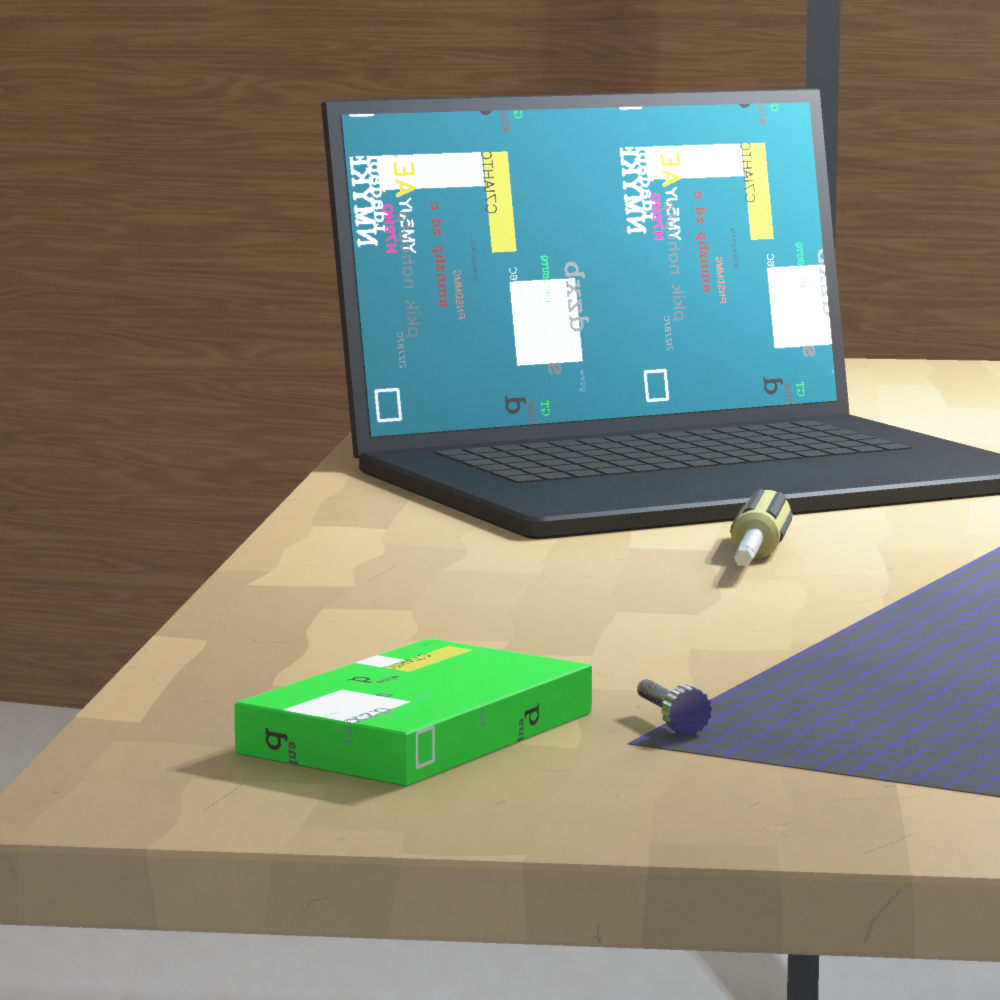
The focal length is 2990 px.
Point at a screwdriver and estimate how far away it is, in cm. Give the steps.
Location: (760, 526)
Opposite edges: (737, 515), (780, 541)
Size in the image = sqrt((780 - 737)^2 + (541 - 515)^2) = 50 px
Real size: about 2.5 cm
Distance from the camera = focal length * real size / size in the image = 2990 * 2.5 / 50 = 149.5 cm
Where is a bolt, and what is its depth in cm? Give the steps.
Location: (678, 706)
Opposite edges: (664, 720), (681, 686)
Size in the image = sqrt((681 - 664)^2 + (720 - 686)^2) = 38 px
Real size: about 1.5 cm
Distance from the camera = focal length * real size / size in the image = 2990 * 1.5 / 38 = 118.0 cm
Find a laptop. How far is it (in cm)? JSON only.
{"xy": [606, 312], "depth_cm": 184.4}
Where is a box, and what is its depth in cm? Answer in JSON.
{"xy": [412, 710], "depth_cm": 114.4}
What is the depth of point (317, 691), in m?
1.173
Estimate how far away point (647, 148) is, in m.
1.862
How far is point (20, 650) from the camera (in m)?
4.383
